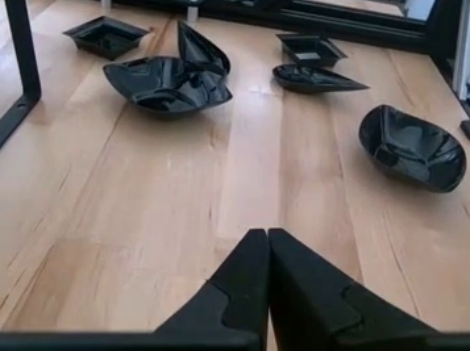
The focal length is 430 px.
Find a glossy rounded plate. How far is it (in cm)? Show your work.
Location: (414, 149)
Opposite edges: (359, 128), (464, 170)
Apparent span = √((464 - 359)² + (170 - 128)²) = 113 px
Physical span ≈ 8.6 cm
Depth = focal length · physical span / apparent span = 430 · 8.6 / 113 = 32.7 cm
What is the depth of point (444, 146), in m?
0.34
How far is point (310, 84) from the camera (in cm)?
41.9
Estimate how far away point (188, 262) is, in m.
0.25
